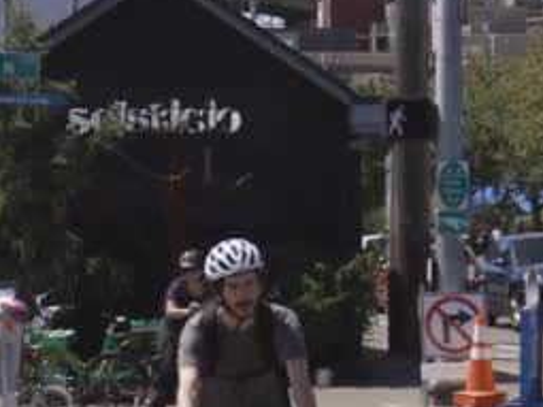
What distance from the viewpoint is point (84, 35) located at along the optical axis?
24.5 metres

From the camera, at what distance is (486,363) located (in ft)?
60.4

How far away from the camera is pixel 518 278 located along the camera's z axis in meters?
33.8

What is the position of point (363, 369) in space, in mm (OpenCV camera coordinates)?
(1109, 2014, 23294)

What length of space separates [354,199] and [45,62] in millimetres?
4395

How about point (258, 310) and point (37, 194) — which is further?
point (37, 194)

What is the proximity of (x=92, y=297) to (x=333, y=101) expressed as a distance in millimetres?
4220

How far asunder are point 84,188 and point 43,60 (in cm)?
192

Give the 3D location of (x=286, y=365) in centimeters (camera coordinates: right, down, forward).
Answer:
(6, 62, 741)

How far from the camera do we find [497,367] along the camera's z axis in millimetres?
25074

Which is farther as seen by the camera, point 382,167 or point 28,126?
point 382,167

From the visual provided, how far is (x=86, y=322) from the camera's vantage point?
2341 centimetres

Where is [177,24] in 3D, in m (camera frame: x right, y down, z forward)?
(-1.20, -2.30, 24.82)

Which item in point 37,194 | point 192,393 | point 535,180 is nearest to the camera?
point 192,393

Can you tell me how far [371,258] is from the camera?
78.2ft

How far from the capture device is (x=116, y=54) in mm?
24504

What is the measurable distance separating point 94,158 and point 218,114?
1837mm

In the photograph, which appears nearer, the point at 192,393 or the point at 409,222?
the point at 192,393

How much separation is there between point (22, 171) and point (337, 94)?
464 cm

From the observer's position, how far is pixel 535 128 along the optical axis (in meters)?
57.6

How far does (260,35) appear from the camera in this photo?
2471cm

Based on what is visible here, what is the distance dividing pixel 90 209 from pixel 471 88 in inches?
1841

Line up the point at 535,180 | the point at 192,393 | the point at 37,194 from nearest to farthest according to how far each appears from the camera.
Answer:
the point at 192,393 → the point at 37,194 → the point at 535,180
